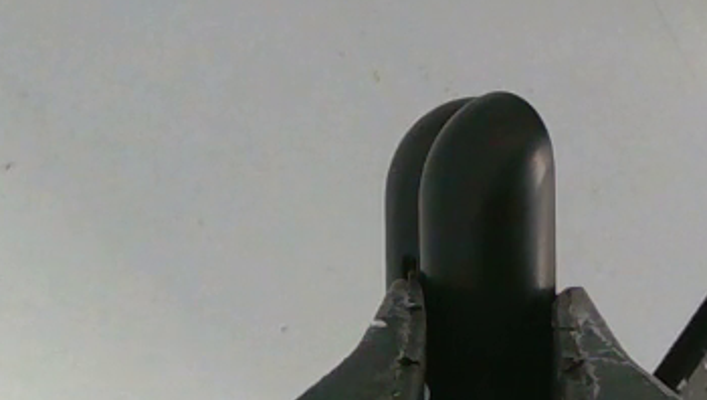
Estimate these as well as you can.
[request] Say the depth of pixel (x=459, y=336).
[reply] Estimated at 5 inches.
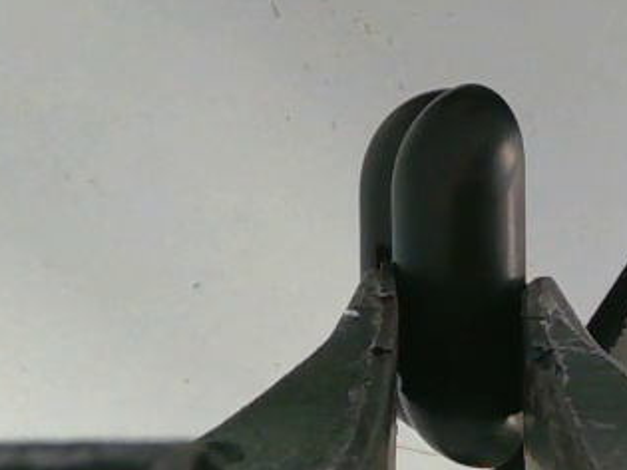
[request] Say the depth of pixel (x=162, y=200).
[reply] Estimated at 13 inches.
